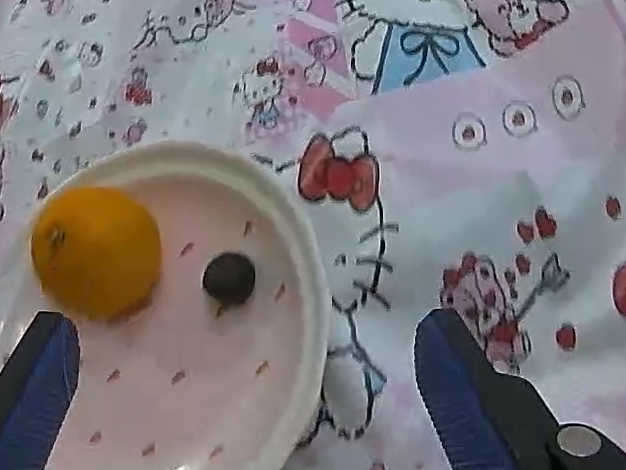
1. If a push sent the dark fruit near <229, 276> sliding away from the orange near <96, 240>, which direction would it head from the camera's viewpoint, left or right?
right
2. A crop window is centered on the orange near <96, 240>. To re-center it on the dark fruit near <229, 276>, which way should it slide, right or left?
right
